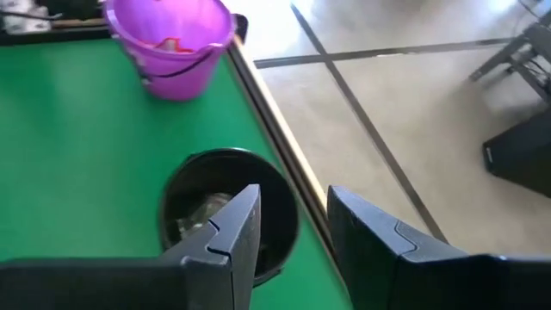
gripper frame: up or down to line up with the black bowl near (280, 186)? down
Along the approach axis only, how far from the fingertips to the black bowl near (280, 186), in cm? 20.4
